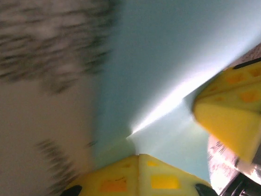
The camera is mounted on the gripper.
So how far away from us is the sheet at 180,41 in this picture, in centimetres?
7.8 cm.
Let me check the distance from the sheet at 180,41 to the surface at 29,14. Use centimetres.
5.8 cm.
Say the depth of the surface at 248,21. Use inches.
4.6 in.
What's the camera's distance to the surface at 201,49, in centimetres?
9.2 cm.
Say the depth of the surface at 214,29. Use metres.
0.093 m.
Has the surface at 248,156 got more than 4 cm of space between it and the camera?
Yep.
